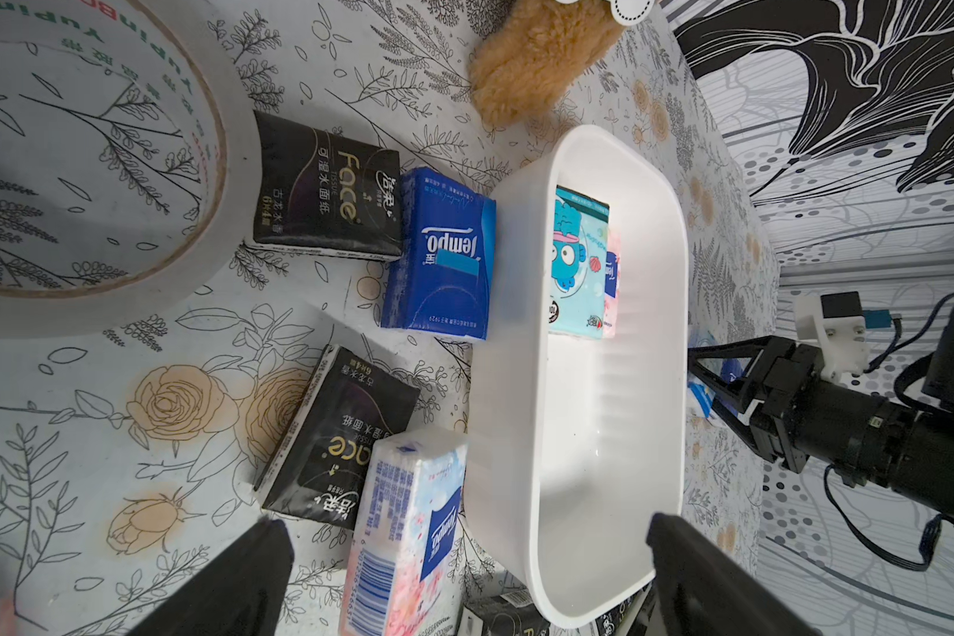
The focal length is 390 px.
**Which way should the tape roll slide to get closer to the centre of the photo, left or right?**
Right

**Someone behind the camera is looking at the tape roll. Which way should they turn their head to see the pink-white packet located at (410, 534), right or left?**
Right

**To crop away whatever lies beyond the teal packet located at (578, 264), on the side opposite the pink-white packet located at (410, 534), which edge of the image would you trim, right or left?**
Right

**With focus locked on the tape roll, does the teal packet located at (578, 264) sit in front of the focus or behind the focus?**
Behind the focus

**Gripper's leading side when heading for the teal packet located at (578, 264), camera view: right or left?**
Right

